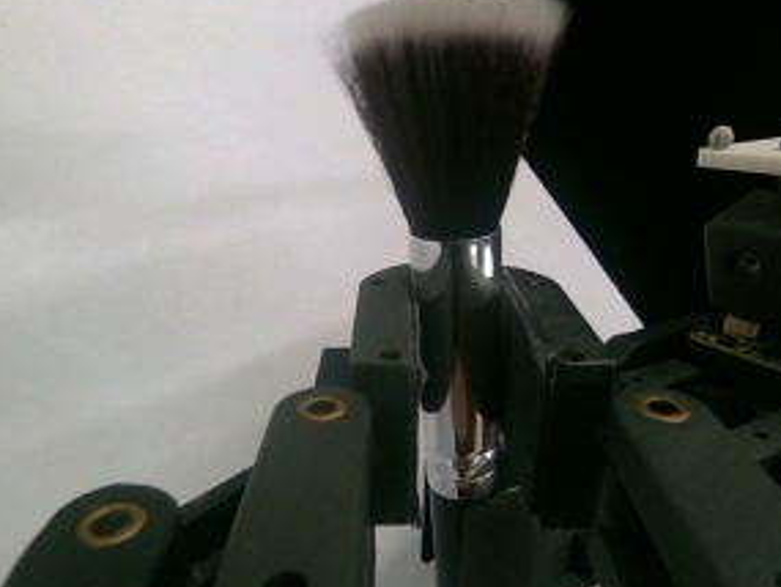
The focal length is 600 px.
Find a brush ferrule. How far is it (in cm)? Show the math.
Pixel: (456, 267)
Edge pixels: (456, 240), (456, 497)
Span in the image = 497 - 240 = 257 px
Physical span ≈ 4.2 cm
Depth = focal length × physical span / span in the image = 600 × 4.2 / 257 = 9.8 cm
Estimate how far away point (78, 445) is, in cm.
14.9
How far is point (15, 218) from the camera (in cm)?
16.6
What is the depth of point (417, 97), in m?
0.085
